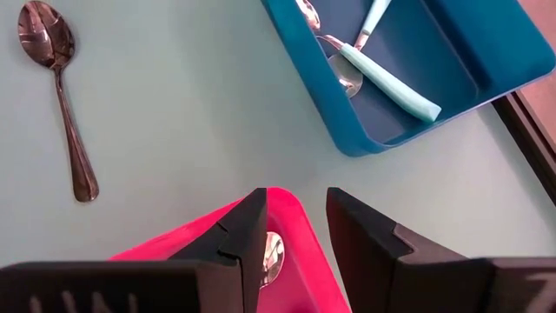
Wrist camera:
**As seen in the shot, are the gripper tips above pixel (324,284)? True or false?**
true

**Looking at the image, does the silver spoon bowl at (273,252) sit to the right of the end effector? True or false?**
false

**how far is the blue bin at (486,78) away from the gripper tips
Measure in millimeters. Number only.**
283

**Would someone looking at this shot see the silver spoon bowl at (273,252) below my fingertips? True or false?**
true

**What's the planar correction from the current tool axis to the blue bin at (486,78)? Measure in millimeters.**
200 right and 33 up

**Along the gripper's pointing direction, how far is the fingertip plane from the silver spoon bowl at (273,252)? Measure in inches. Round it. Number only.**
3

